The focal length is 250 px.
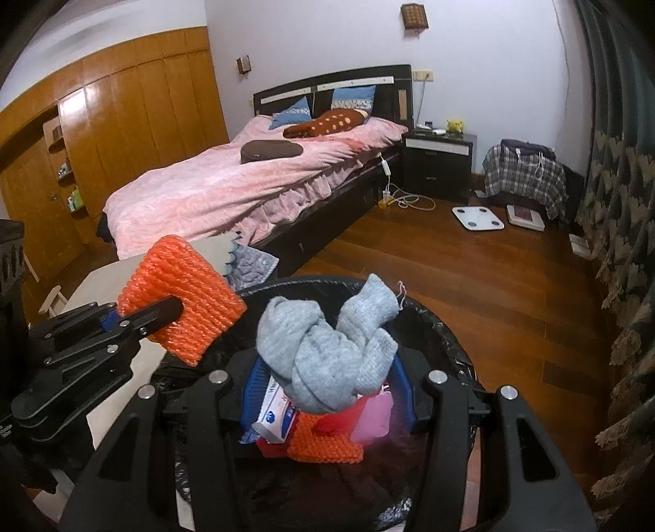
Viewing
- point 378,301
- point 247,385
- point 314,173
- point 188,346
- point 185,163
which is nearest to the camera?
point 247,385

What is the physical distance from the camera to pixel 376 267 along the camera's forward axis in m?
1.161

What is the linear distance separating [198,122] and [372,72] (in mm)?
2508

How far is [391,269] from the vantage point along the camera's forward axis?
113.4 centimetres

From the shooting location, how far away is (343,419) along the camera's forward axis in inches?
10.83

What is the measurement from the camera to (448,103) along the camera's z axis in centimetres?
145.1

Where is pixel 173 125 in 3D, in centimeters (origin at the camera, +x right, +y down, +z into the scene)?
(-206.9, -190.0, 247.0)

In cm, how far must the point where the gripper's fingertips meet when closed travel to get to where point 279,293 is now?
24.0

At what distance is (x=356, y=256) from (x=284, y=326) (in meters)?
1.165

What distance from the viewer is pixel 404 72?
1468 mm

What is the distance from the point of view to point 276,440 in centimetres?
28.0

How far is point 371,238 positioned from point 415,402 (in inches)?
52.22

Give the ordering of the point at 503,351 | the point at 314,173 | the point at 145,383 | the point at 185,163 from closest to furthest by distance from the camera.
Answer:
the point at 145,383 → the point at 503,351 → the point at 314,173 → the point at 185,163

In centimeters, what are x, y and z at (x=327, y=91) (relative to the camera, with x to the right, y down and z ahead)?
(-0.8, -163.1, 190.6)

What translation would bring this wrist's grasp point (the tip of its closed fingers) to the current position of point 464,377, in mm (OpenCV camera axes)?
(126, 65, 65)

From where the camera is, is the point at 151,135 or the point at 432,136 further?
the point at 151,135

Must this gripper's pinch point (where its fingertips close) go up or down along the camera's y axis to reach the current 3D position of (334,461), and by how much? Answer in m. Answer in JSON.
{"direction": "down", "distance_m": 0.198}

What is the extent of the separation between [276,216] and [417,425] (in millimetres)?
1039

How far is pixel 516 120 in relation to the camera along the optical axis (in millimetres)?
1186

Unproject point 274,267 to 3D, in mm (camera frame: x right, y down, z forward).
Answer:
(-140, -1, 640)

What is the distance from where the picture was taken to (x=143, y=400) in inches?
2.20

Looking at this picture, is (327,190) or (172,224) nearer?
(172,224)

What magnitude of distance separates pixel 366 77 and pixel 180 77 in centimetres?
257.5

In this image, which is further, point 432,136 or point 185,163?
point 185,163

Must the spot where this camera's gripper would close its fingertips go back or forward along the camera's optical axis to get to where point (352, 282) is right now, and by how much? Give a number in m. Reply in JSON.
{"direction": "forward", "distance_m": 0.218}

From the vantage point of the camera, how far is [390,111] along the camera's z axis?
1704 millimetres

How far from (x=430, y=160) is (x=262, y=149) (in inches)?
43.97
